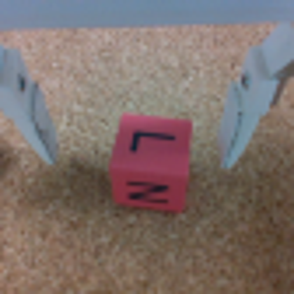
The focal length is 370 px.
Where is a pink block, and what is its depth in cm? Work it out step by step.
Location: (148, 166)
Edges: (145, 204), (155, 117)
Size in pixels = sqrt((155 - 145)^2 + (204 - 117)^2) = 88 px
Real size: about 4.2 cm
Distance = focal length * real size / size in pixels = 370 * 4.2 / 88 = 17.7 cm
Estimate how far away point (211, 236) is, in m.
0.176
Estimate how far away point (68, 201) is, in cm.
18.8
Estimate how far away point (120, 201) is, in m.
0.182
